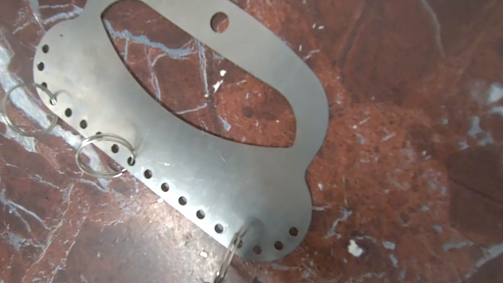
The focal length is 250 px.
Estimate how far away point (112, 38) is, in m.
0.12
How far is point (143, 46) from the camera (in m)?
0.12
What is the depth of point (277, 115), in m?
0.11
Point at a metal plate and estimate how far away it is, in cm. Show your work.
Position in the image: (210, 173)
Opposite edges: (50, 27), (307, 169)
Span in pixels = √((307 − 50)² + (169 − 27)²) = 294 px
True span ≈ 13.8 cm
Depth = focal length × true span ÷ span in pixels = 250 × 13.8 ÷ 294 = 11.7 cm
